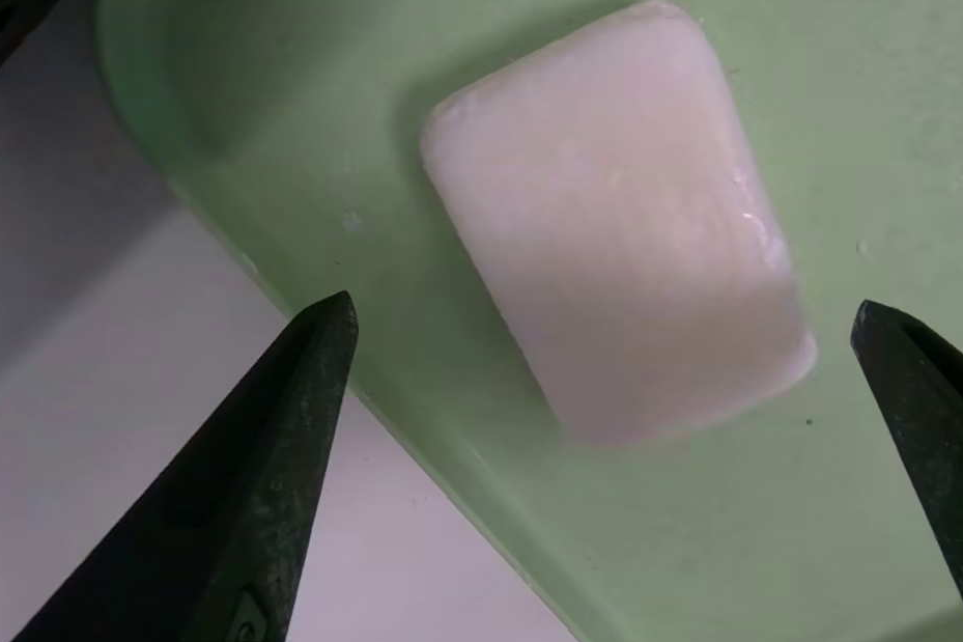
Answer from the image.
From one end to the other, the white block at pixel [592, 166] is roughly 0.084 metres.
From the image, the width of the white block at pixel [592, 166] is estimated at 0.058 metres.
